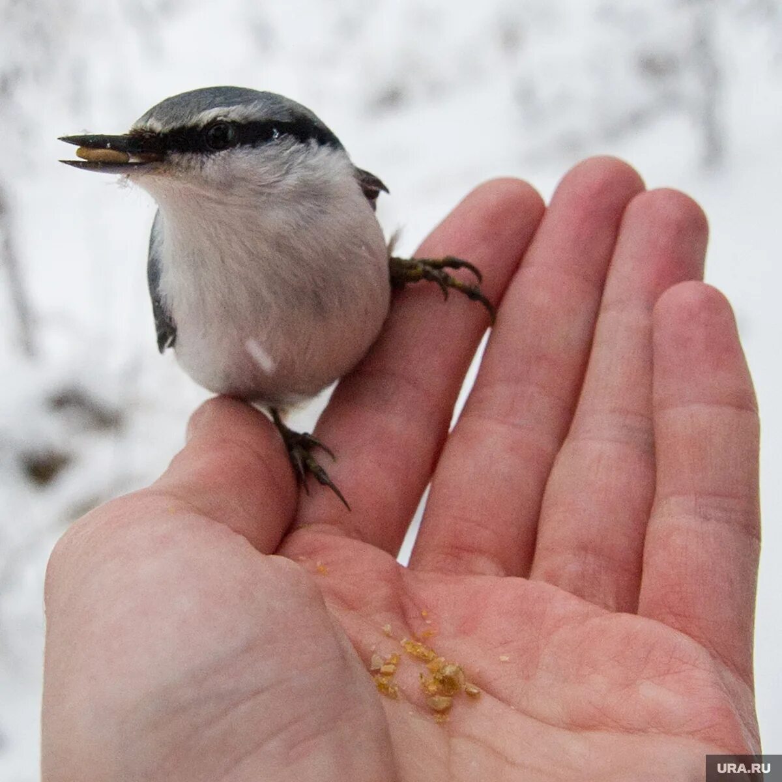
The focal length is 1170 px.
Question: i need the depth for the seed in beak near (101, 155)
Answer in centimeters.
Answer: It's about 21.6 centimeters away.

